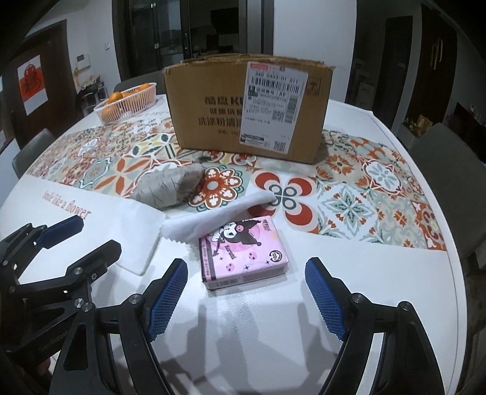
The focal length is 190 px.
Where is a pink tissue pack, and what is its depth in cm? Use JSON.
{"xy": [245, 251], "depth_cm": 15.1}
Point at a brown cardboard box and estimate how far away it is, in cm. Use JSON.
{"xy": [205, 88], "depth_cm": 21.1}
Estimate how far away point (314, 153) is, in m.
0.253
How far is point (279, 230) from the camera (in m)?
0.196
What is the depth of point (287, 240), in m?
0.189
